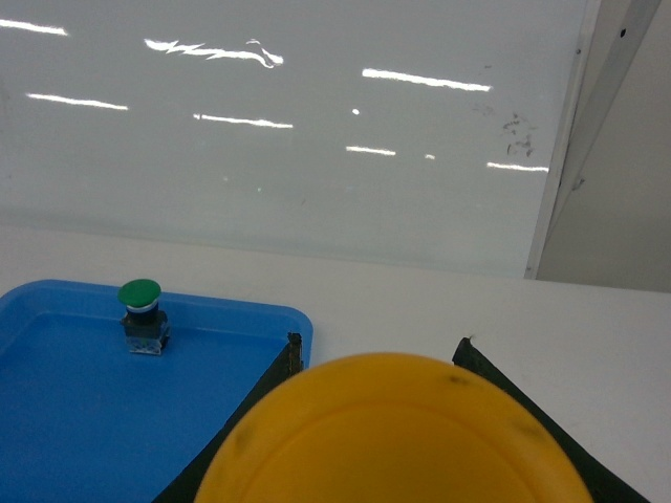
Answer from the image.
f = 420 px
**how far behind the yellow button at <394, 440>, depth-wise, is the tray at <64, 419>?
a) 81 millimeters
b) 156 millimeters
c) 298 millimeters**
c

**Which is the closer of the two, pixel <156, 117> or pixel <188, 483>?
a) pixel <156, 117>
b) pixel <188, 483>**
b

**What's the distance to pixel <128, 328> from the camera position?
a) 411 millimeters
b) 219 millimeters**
a

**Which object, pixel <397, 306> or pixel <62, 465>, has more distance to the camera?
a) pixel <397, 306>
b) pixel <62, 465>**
a

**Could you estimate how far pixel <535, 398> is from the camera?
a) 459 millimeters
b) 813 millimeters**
a

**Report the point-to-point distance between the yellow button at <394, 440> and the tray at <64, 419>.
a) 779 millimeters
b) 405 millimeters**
b

